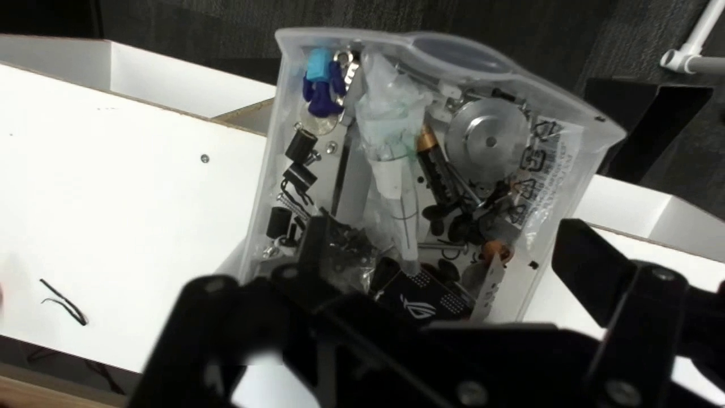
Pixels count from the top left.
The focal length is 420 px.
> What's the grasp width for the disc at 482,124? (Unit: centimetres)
4.0 cm
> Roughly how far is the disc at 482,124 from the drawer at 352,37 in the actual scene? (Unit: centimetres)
8.1 cm
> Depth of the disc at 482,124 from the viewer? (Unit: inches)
8.5 in
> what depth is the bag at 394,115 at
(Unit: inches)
8.2 in
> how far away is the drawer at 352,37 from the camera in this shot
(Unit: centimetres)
18.5 cm
